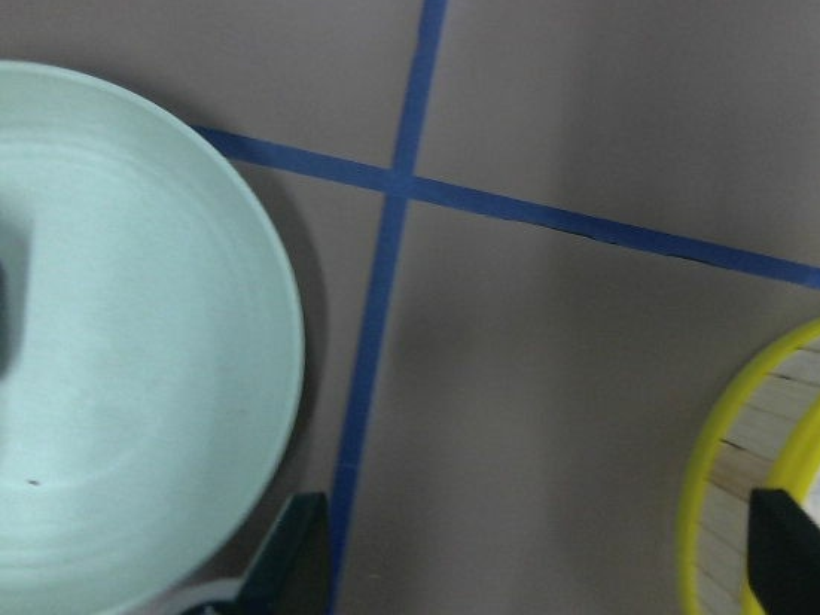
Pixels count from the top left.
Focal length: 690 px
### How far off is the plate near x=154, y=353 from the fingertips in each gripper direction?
Estimate: 5.5 in to the left, 0.4 in up and 4.3 in forward.

